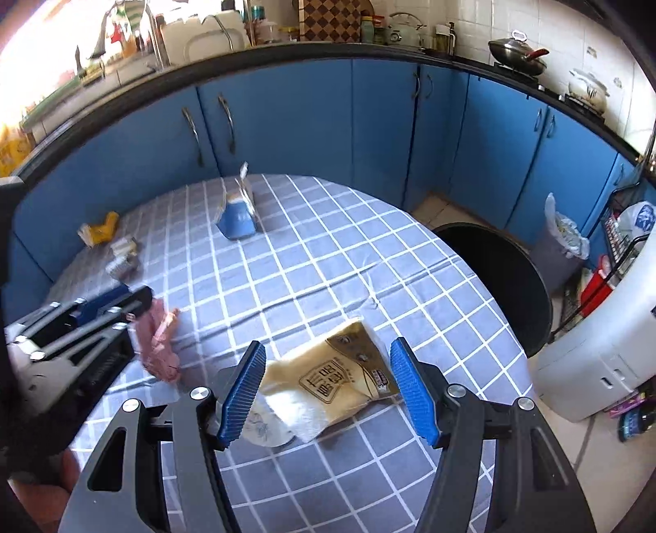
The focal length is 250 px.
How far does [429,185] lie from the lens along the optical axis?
1.21m

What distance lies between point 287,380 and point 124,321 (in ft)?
0.34

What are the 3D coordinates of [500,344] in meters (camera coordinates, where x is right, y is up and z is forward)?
(0.130, -0.049, 0.153)

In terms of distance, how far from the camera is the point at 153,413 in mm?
63

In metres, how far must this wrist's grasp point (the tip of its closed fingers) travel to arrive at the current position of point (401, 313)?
0.07

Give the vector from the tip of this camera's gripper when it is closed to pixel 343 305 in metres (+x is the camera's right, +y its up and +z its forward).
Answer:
(0.010, 0.017, 0.053)

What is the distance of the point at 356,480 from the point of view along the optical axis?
4.26 inches

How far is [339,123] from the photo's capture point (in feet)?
1.77

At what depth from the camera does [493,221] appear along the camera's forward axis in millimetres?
1085

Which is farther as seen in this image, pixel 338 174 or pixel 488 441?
pixel 338 174

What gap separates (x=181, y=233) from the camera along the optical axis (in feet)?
0.80

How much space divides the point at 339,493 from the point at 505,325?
16.9cm

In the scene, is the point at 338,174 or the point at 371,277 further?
the point at 338,174

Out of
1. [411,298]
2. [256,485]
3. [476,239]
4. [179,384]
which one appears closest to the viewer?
[256,485]

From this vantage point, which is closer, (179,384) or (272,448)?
(272,448)

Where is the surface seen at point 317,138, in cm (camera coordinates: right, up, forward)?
(-2.4, 32.6, 52.2)

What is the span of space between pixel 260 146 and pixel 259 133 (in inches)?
1.17

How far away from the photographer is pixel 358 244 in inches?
8.65

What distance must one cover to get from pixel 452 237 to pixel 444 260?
17.4 cm

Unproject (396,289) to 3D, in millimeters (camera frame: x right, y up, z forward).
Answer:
(52, -9, 189)

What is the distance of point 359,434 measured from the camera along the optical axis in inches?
4.97

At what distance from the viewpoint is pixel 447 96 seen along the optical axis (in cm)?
81.1

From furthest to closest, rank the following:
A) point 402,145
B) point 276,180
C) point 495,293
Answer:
point 402,145
point 495,293
point 276,180

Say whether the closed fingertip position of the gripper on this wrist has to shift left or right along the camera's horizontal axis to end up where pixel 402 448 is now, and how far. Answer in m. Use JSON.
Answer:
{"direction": "right", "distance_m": 0.042}

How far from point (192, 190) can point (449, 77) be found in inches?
43.98

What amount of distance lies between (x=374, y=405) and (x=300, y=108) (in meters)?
0.53

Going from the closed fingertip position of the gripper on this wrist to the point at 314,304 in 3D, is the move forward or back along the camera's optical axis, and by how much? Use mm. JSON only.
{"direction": "forward", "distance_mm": 55}
